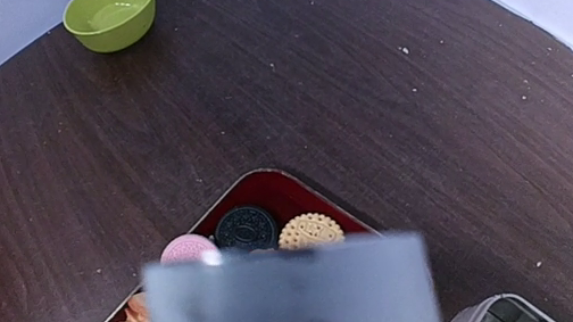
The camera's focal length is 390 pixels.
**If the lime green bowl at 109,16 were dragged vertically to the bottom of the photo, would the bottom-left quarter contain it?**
yes

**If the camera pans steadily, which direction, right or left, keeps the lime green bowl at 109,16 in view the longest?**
left

